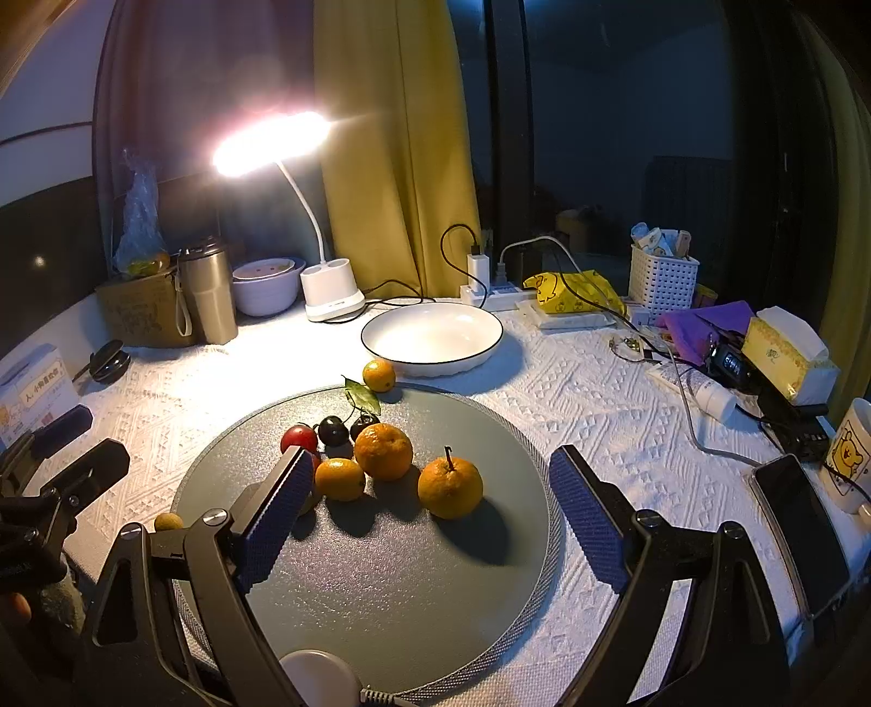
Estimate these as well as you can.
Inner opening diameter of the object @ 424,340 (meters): 0.171
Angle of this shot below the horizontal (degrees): 29
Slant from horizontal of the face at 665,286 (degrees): 90
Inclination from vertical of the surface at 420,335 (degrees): 86
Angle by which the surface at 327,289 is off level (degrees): 85
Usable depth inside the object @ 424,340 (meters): 0.025
